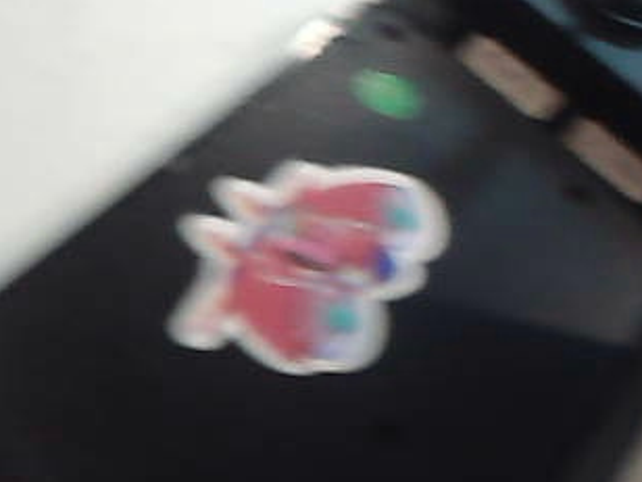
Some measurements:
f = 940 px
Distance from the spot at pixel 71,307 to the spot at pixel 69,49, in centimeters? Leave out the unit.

6.6

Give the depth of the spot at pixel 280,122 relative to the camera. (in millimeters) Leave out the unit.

161

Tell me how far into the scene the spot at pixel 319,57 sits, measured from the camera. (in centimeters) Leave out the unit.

17.0

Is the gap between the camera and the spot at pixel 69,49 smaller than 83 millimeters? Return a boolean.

False

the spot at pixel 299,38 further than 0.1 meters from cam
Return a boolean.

True

